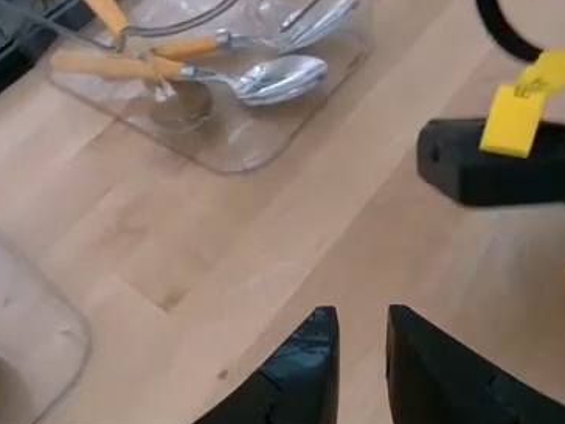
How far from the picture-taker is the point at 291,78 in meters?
0.32

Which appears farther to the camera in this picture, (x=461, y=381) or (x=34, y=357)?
(x=34, y=357)

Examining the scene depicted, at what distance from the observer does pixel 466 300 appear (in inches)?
8.76

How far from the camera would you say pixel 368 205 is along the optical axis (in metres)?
0.26

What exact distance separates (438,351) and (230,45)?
0.33 metres

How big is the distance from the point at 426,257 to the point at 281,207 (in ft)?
0.27

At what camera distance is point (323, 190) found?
10.90 inches

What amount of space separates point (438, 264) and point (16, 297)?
0.735 ft

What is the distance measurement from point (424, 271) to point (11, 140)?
29.5 centimetres

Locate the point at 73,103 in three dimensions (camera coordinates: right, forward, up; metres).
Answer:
(-0.149, 0.371, 0.077)

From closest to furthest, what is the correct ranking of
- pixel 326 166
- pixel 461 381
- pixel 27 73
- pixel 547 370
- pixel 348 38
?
pixel 461 381
pixel 547 370
pixel 326 166
pixel 348 38
pixel 27 73

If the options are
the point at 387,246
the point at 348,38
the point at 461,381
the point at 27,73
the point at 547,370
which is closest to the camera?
the point at 461,381

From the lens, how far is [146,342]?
0.24m

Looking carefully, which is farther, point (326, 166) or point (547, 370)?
point (326, 166)

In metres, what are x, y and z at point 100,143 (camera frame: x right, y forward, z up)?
(-0.119, 0.339, 0.044)

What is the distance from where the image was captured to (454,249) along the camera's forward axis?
0.24 meters

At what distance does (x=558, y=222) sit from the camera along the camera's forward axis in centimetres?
23.5

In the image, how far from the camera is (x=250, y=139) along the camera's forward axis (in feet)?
1.02

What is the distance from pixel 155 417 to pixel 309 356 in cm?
17.2

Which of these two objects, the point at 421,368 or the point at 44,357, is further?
the point at 44,357

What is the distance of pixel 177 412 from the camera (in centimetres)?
22.1

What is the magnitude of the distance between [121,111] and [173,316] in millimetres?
168

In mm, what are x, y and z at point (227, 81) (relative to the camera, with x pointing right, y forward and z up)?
(-35, 338, 85)
